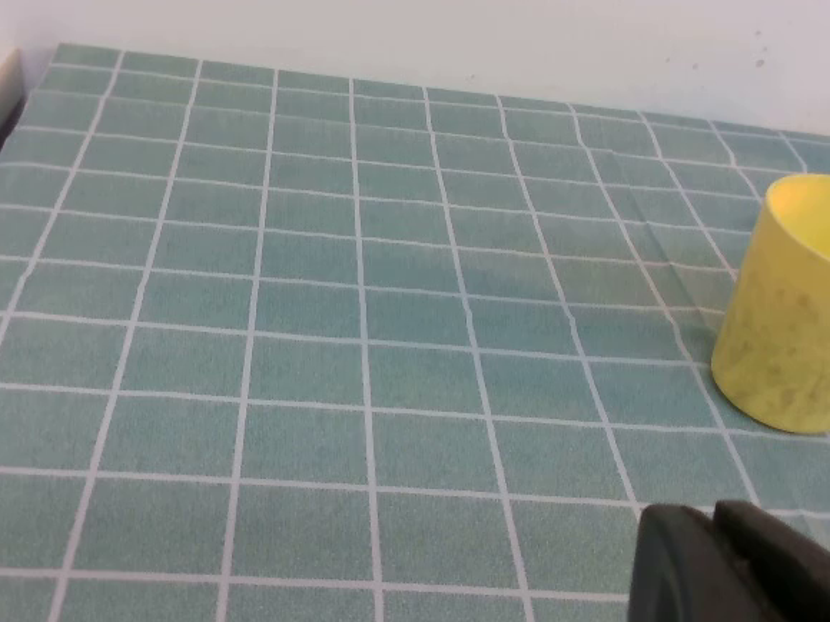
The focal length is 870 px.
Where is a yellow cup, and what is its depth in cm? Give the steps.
Pixel: (783, 321)
Edges: (770, 185), (770, 426)
Size in pixels = 426 - 185 = 241 px
Actual size ≈ 9.7 cm
Distance from the camera = focal length · actual size / size in pixels = 870 · 9.7 / 241 = 35.0 cm
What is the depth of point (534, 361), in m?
0.37
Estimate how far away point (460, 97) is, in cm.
56.8
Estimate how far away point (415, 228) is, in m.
0.44
